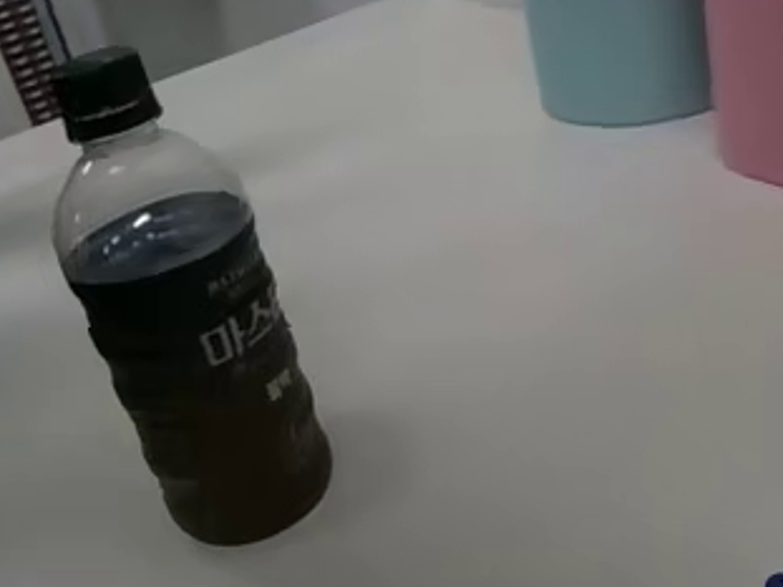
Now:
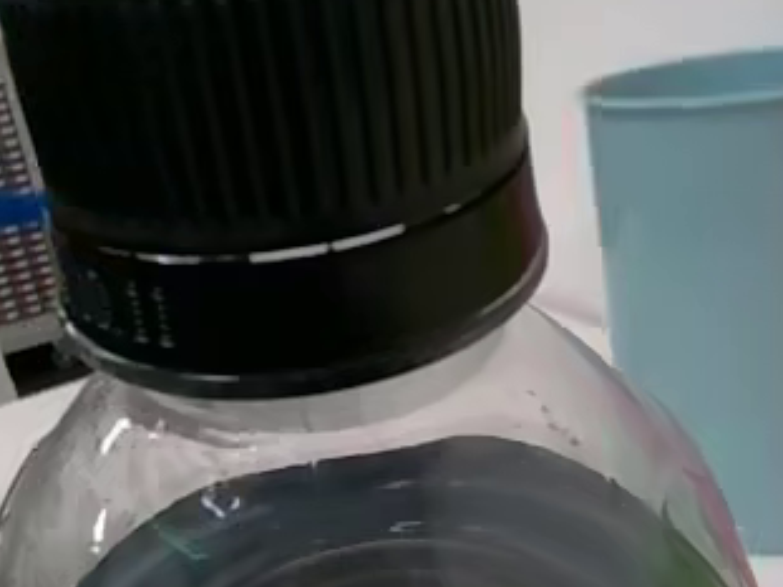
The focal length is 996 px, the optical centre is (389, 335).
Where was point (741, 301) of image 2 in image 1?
out of view
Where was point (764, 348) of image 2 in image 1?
out of view
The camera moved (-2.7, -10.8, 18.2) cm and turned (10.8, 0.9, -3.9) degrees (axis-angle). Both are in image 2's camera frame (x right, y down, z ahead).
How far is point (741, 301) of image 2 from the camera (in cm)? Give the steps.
Match in image 1: out of view, so can't triangulate
Depth ≈ 43.2 cm
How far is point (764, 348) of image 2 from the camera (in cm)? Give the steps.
Match in image 1: out of view, so can't triangulate
Depth ≈ 43.5 cm
